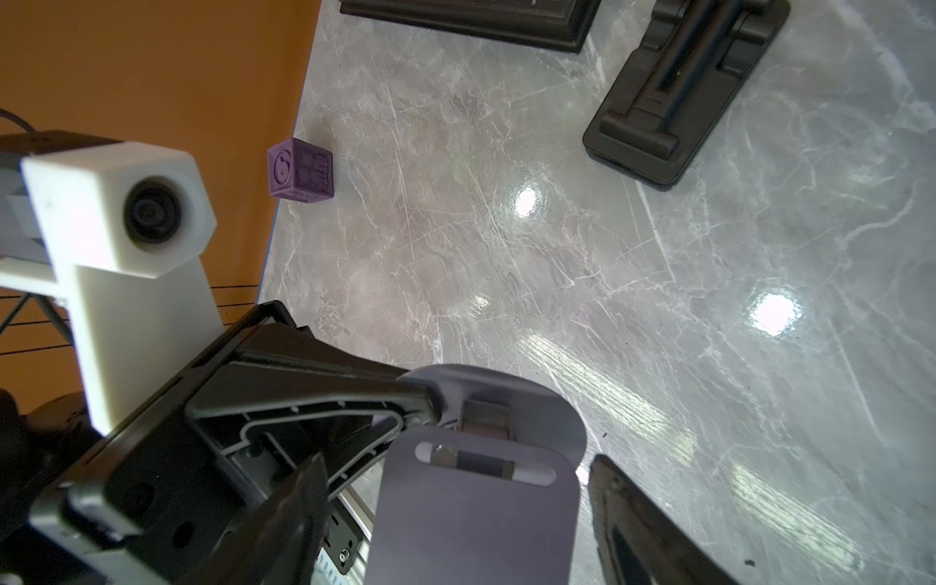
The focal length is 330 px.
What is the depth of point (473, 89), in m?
0.313
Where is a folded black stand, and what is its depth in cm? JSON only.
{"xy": [678, 91], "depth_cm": 20.3}
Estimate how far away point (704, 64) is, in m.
0.201
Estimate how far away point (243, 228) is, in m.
0.544
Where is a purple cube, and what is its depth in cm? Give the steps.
Location: (302, 169)
Edges: (268, 171), (333, 169)
Size in the image = sqrt((333 - 268)^2 + (171 - 169)^2) = 65 px
True size ≈ 7.6 cm
Depth = focal length * true size / size in the image = 330 * 7.6 / 65 = 38.6 cm
